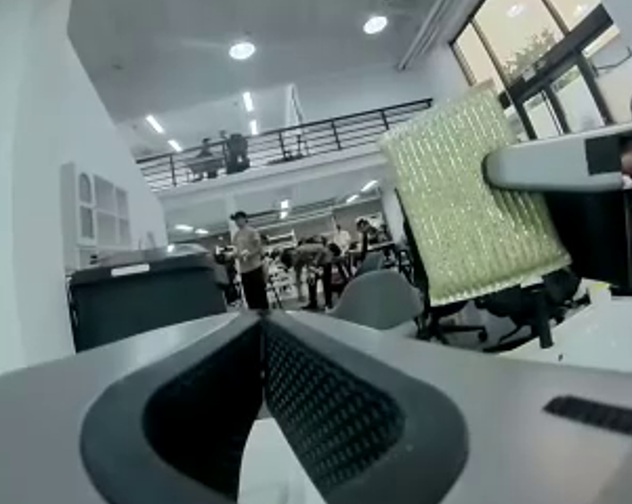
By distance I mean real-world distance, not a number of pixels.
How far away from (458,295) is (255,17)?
648.0 centimetres

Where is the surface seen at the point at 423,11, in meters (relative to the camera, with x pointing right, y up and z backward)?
(2.427, 4.744, -5.248)

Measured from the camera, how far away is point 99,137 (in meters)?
2.49

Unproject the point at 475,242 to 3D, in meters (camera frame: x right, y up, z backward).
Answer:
(0.103, 0.003, -0.203)

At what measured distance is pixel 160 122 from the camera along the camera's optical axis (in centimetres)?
612.0

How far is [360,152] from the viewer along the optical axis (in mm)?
6479

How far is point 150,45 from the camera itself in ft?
15.30

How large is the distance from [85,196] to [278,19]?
5190 mm

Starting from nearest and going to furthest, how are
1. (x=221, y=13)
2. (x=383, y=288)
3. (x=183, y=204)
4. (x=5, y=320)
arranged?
(x=5, y=320)
(x=383, y=288)
(x=221, y=13)
(x=183, y=204)

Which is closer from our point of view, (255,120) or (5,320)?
(5,320)

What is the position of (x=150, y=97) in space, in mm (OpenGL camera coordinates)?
(-3590, 3233, -5685)

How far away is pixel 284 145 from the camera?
6.42 meters

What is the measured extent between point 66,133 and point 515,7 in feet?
22.62

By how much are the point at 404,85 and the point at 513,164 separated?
759.3 cm

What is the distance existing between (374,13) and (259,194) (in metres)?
4.55

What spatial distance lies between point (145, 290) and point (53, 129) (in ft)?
2.20

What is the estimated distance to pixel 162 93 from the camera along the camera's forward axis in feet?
18.85

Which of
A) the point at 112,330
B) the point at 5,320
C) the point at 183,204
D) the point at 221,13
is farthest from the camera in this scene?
the point at 183,204

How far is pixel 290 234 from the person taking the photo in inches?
261.81

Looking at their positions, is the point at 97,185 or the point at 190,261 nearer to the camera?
the point at 190,261

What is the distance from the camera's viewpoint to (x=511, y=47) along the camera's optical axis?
476.3 cm

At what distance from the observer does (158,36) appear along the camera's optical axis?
4.54m

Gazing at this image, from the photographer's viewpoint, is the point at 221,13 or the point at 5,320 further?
the point at 221,13
